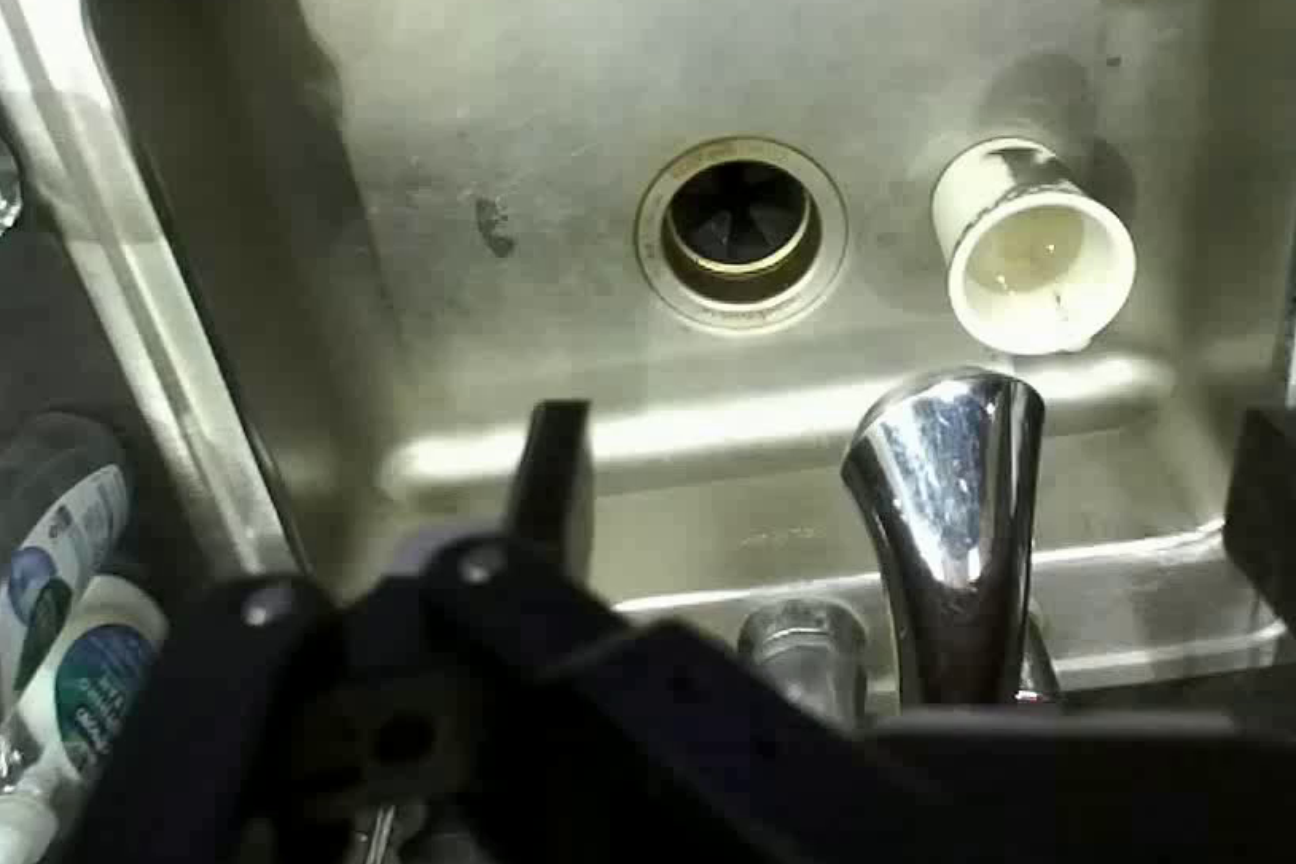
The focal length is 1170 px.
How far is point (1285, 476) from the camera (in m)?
0.145
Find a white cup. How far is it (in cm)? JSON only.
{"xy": [1035, 244], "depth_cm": 59.4}
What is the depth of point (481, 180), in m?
0.613
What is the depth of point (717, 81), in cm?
58.9
